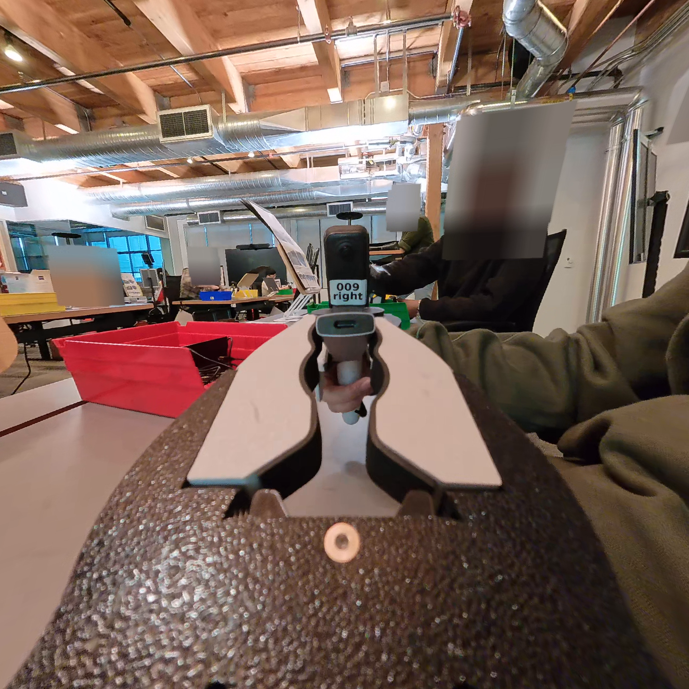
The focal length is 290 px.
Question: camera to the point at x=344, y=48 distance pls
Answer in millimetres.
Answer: Somewhere near 3223 mm.

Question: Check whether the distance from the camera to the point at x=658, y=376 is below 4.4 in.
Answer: No

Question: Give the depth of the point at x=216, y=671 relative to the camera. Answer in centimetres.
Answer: Maybe 3.7 cm.

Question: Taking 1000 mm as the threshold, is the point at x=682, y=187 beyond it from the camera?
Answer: Yes

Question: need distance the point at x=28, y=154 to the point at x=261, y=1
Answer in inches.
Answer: About 140.6 in.

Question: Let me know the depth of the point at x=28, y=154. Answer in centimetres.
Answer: The point at x=28, y=154 sits about 375.0 cm away.

